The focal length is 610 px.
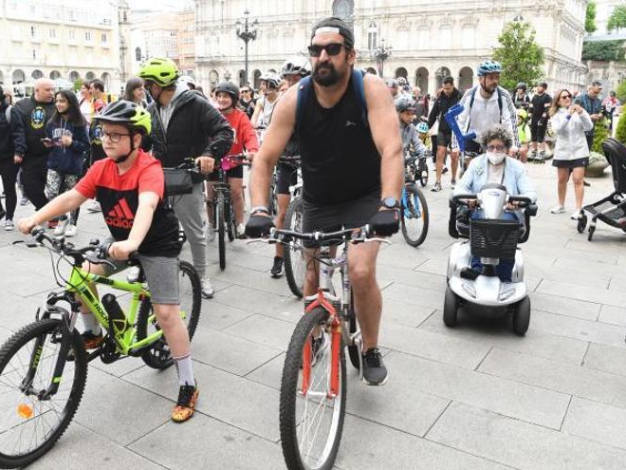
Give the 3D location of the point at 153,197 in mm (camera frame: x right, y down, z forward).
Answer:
(-838, -199, 3162)

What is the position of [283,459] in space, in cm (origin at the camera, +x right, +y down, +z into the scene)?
(-15, 112, 305)

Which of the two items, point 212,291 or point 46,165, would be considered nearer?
point 212,291

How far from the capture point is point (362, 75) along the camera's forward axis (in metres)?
3.27

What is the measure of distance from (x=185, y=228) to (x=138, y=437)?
2.46 metres

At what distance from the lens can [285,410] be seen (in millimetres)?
2527

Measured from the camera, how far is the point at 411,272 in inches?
253

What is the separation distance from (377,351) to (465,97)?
5.55m

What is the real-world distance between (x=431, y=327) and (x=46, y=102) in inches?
234

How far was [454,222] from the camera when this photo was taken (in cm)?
517

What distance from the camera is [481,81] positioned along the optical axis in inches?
308

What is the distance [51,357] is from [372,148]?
199cm

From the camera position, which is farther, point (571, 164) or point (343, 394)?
point (571, 164)

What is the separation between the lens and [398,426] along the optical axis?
11.0 feet

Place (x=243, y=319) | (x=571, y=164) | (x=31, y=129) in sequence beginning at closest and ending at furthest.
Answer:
(x=243, y=319) < (x=31, y=129) < (x=571, y=164)

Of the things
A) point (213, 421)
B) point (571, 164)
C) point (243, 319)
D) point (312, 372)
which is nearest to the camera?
point (312, 372)

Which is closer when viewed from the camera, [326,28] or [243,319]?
[326,28]

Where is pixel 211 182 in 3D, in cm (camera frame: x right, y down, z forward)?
(-110, -57, 660)

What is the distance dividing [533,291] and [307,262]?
338cm

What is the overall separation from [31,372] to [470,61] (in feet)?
248

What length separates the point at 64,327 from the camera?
117 inches

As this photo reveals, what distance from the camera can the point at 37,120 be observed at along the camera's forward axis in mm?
7754

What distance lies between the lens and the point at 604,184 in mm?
12474
